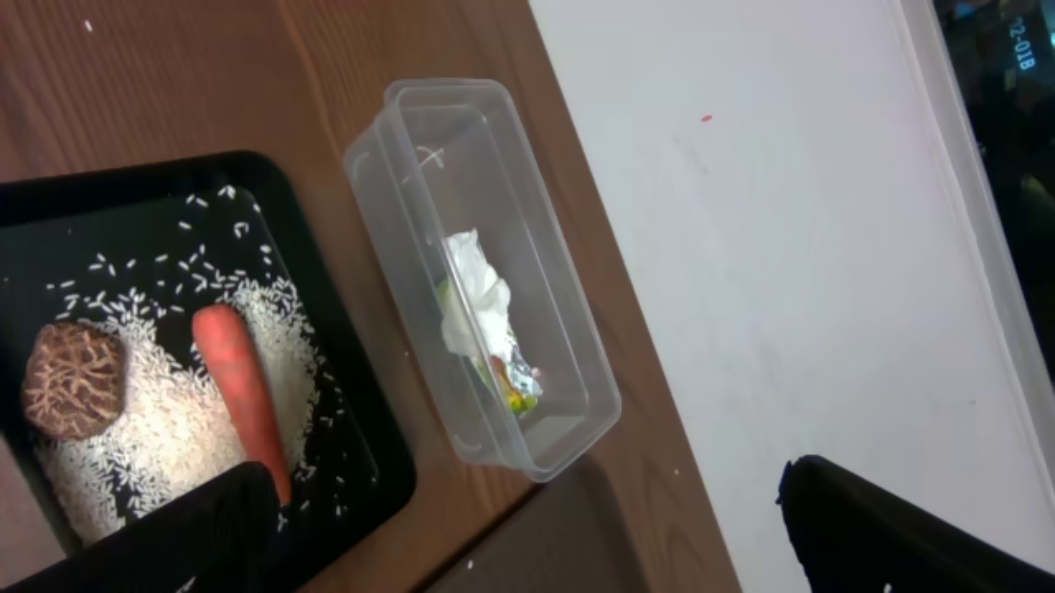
(1) Which way should someone move the black tray @ column 75, row 216 so it appears centred left-to-right in the photo, with the camera unchanged?
Solution: Right.
(2) Does the carrot need to move down or up in the image so that it reaches the black tray @ column 75, row 216?
Solution: Up.
